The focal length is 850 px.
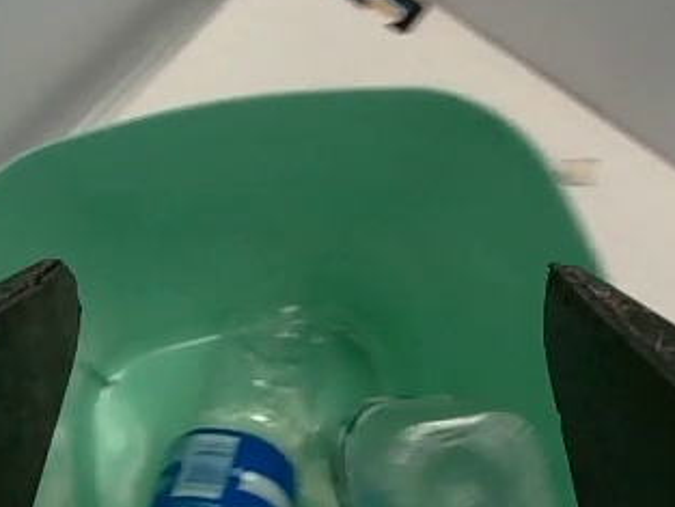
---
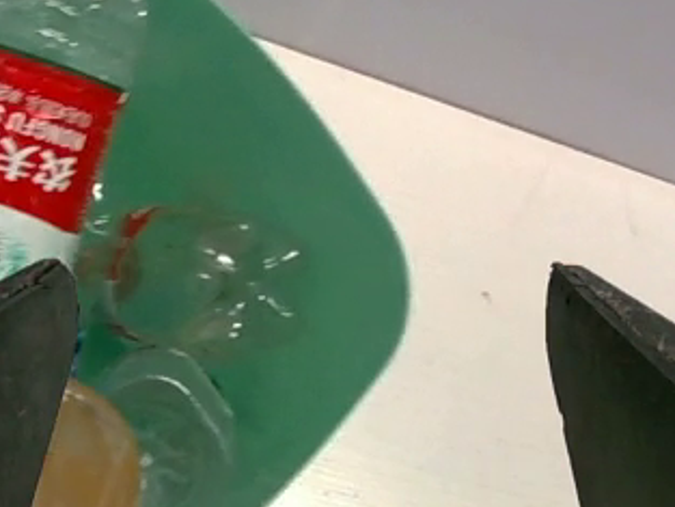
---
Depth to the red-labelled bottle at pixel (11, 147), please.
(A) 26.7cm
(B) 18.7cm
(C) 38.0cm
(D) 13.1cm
A
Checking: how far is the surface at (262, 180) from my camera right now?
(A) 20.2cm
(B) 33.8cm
B
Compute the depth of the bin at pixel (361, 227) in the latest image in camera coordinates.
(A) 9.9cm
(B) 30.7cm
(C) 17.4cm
B
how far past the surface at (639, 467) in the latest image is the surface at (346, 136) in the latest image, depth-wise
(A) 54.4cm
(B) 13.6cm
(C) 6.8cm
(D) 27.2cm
A
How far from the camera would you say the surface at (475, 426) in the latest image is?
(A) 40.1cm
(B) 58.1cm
B
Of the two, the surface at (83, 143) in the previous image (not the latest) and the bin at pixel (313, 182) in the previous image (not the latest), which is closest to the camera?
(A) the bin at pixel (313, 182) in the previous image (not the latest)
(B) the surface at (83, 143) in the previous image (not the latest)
B
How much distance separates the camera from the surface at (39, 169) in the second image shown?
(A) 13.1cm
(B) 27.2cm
B
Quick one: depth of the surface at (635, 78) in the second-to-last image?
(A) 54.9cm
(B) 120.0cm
A
